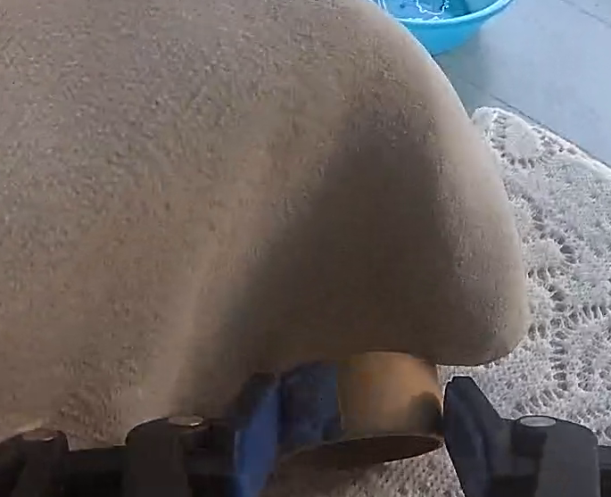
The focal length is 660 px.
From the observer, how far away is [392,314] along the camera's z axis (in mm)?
146

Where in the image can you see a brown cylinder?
(383, 417)

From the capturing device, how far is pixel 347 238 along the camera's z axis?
13.6cm

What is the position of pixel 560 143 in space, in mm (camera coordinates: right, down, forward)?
(91, -38, 224)

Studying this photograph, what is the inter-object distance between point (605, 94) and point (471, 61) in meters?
0.224

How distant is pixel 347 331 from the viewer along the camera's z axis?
0.147 metres

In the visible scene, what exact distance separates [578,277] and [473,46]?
900 mm

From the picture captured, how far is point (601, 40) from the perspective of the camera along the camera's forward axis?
3.342ft

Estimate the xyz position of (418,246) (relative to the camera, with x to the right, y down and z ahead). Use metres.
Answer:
(0.023, 0.000, 0.136)

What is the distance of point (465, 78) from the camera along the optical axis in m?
0.981

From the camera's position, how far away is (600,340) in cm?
18.6

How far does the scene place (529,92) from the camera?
963 mm

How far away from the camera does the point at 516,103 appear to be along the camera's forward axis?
0.953 metres
